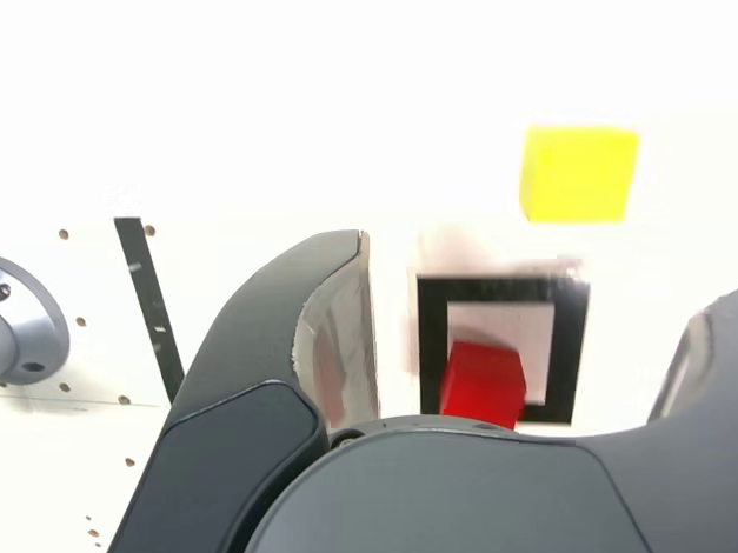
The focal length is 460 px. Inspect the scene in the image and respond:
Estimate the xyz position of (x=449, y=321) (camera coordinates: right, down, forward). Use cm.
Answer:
(4.9, 2.8, 28.0)

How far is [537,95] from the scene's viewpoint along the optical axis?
8.82 inches

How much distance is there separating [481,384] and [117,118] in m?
0.255

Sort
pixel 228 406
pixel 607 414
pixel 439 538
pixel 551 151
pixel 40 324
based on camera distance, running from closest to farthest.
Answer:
1. pixel 439 538
2. pixel 228 406
3. pixel 551 151
4. pixel 607 414
5. pixel 40 324

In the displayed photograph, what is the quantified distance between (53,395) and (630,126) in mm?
438

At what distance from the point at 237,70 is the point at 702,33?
22.1 cm

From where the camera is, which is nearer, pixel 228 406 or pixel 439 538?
pixel 439 538

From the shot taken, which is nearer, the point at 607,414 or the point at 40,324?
the point at 607,414

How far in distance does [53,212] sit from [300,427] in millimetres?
306

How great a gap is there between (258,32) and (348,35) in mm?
47

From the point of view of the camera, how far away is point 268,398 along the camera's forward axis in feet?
0.236

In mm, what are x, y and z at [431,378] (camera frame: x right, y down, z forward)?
(40, 66, 298)

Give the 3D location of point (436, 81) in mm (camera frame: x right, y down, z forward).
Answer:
(33, -97, 229)

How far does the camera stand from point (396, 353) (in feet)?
0.966

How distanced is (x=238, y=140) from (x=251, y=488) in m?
0.230

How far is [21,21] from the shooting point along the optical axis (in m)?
0.250

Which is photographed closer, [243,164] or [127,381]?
[243,164]

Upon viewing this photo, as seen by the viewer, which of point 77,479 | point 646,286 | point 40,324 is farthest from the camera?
point 77,479

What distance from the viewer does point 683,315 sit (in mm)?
255

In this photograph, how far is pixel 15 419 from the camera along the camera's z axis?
1.249 ft

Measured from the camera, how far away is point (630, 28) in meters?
0.207

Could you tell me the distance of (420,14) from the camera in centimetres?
21.8

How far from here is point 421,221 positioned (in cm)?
25.8
